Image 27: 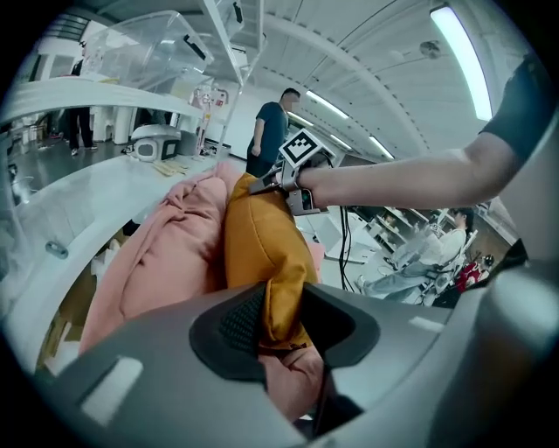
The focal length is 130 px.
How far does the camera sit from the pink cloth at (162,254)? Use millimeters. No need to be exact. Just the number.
117
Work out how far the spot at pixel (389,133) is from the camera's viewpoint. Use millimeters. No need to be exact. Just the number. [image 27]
2708
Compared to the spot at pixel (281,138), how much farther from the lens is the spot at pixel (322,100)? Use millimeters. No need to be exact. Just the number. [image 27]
945
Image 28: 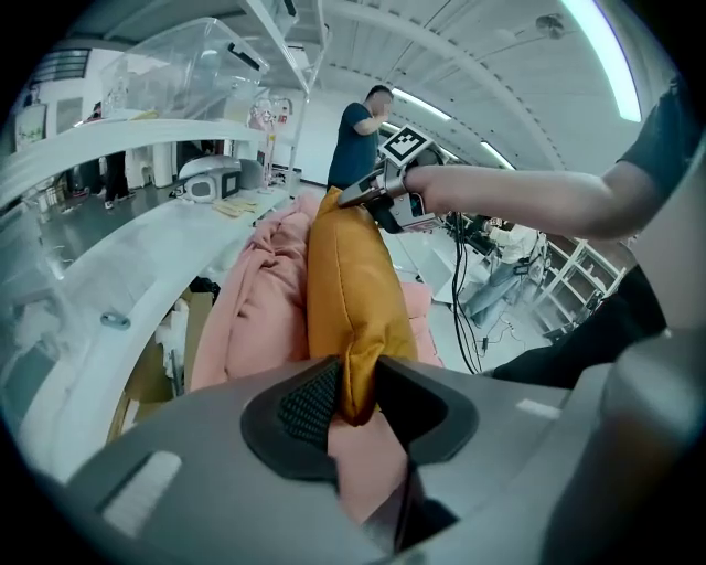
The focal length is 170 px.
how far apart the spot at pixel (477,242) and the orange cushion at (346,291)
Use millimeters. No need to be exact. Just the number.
4504
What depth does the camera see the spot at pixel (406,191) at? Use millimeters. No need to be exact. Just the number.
225
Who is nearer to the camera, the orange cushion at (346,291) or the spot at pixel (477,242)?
orange cushion at (346,291)
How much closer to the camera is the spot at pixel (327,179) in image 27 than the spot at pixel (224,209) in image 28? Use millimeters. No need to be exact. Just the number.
475
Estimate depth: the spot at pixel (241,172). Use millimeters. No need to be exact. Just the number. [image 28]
865
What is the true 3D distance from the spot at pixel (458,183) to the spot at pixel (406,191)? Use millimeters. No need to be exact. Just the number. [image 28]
74
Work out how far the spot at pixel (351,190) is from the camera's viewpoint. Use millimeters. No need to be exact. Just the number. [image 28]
277
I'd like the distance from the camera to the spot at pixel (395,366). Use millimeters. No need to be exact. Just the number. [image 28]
84
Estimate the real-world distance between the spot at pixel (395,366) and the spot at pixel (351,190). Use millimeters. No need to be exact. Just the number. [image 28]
282
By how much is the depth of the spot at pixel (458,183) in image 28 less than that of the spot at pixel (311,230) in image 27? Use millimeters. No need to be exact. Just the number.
2117
